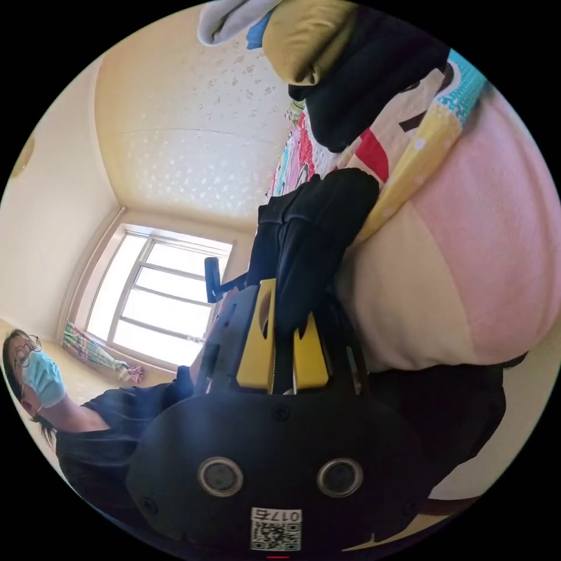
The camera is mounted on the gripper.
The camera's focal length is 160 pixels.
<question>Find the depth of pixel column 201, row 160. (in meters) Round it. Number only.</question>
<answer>1.3</answer>
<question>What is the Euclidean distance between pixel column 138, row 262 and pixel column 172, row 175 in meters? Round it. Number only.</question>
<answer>1.3</answer>
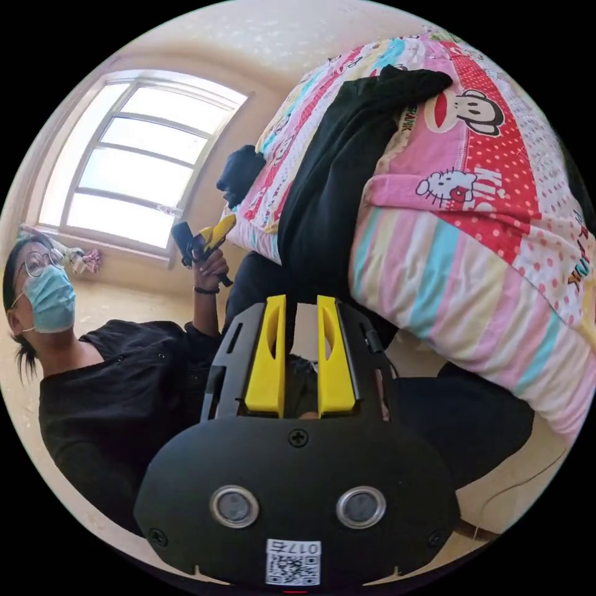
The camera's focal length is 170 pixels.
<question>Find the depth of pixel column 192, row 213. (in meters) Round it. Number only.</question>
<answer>1.3</answer>
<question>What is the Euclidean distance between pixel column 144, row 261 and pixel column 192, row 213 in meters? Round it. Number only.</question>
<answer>0.6</answer>
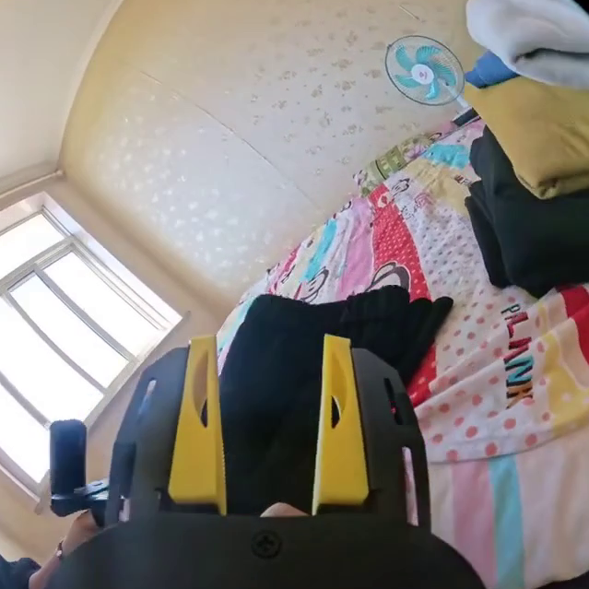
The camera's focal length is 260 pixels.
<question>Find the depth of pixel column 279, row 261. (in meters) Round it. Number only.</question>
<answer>1.9</answer>
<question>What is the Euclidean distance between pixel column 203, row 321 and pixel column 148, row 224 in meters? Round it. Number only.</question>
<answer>1.0</answer>
